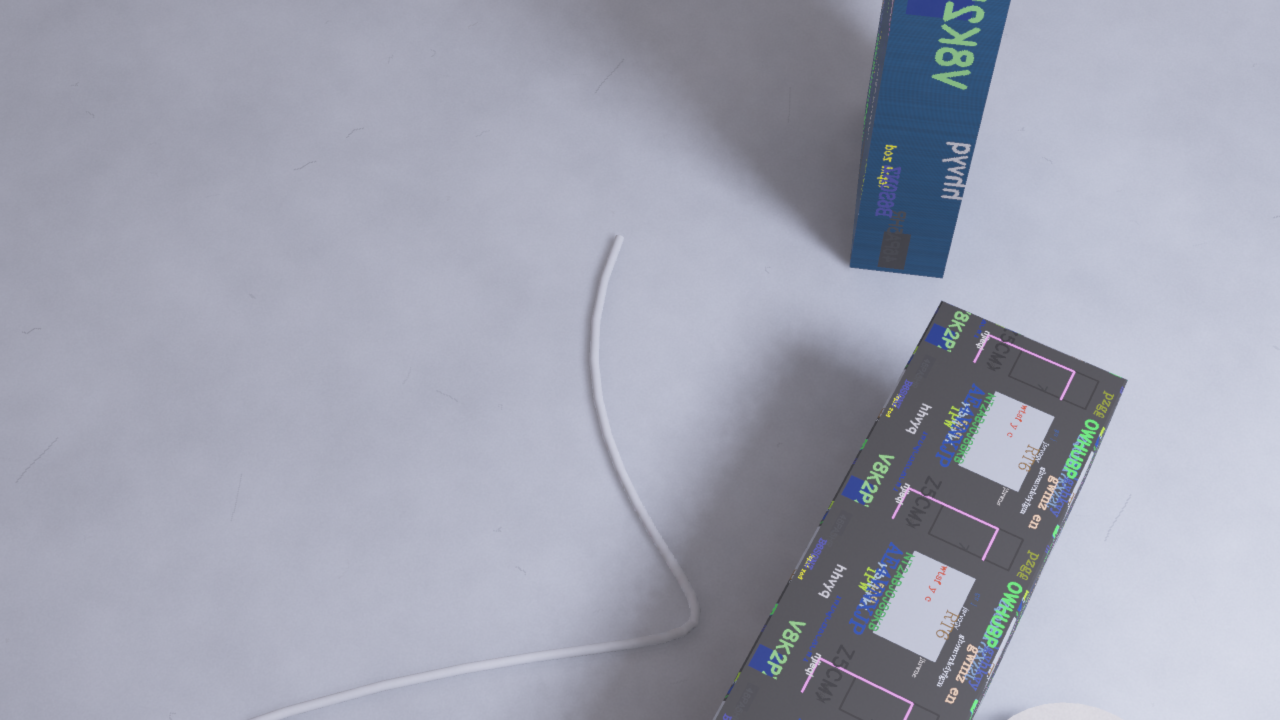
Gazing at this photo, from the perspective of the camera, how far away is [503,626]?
0.626 metres

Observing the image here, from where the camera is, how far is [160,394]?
0.674m

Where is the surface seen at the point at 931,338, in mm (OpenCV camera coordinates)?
(94, -7, 606)

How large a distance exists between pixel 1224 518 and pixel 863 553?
0.525 feet

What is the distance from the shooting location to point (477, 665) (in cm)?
61.5

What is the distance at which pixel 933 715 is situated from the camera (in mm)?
536

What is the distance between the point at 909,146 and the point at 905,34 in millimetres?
56

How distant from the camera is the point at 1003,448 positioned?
58.4cm

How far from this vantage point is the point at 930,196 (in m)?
0.662

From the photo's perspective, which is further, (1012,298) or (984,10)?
(1012,298)

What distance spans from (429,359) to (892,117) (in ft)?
0.620

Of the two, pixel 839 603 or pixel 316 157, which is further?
pixel 316 157

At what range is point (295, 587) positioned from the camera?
2.079 feet

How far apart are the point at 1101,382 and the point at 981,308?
0.104 metres

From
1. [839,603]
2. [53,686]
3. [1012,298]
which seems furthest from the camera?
[1012,298]

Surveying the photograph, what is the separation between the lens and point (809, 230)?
715mm

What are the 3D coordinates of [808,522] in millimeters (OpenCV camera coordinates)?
(58, 56, 648)

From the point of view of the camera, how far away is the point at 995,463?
58.1cm

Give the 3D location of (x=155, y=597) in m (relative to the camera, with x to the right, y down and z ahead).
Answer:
(-0.164, 0.080, 0.631)

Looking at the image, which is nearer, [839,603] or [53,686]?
[839,603]

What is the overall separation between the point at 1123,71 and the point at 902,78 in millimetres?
185

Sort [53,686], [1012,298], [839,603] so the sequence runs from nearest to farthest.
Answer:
[839,603] < [53,686] < [1012,298]

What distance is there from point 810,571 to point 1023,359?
10.5 cm
